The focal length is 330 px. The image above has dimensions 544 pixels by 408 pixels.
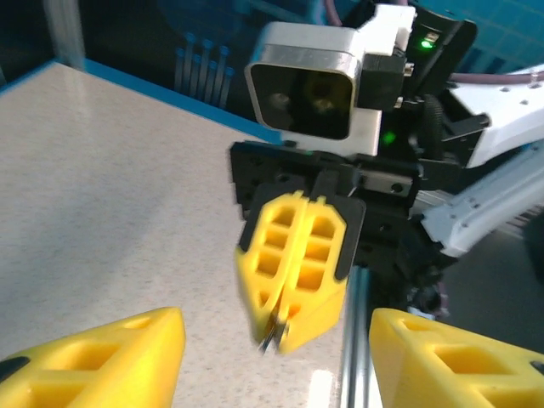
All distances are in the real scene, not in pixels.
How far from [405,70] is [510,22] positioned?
587 mm

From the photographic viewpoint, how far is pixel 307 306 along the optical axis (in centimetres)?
13.2

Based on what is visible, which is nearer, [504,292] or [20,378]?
[20,378]

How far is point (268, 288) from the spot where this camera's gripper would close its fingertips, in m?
0.04

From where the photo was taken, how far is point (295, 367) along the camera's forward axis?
433 millimetres

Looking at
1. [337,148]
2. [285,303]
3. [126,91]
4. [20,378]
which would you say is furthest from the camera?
[126,91]

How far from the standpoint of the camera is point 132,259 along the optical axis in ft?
1.54

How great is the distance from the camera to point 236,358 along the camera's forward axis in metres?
0.42

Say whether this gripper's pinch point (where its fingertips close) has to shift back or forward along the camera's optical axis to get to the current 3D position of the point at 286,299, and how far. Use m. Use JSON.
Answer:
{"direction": "forward", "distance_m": 0.040}

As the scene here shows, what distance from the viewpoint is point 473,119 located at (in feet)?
0.83

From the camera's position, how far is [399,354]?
0.07 metres

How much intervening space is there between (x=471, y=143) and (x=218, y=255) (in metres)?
0.37

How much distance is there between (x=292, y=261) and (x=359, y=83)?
0.08m

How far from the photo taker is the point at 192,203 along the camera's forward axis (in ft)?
1.84

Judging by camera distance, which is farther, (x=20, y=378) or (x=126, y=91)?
(x=126, y=91)

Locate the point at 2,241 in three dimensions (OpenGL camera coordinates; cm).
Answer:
(-35.9, -5.1, -43.5)

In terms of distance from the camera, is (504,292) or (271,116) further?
(504,292)

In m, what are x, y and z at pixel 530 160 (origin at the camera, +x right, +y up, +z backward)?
(0.296, 0.049, -0.374)

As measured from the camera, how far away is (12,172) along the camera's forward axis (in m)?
0.51

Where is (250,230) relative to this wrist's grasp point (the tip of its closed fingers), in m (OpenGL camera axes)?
(-0.011, 0.022, -0.058)

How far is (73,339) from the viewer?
70 mm

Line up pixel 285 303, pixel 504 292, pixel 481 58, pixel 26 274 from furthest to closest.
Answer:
1. pixel 504 292
2. pixel 481 58
3. pixel 26 274
4. pixel 285 303

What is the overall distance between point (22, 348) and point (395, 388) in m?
0.44

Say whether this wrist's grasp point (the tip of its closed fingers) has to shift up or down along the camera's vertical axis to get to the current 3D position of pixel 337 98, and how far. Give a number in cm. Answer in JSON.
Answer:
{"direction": "up", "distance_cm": 7.5}

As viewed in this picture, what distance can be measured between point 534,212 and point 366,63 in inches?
32.72

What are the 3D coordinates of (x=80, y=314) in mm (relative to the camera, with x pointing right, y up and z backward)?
(-236, -137, -404)

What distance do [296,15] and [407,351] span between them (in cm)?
65.0
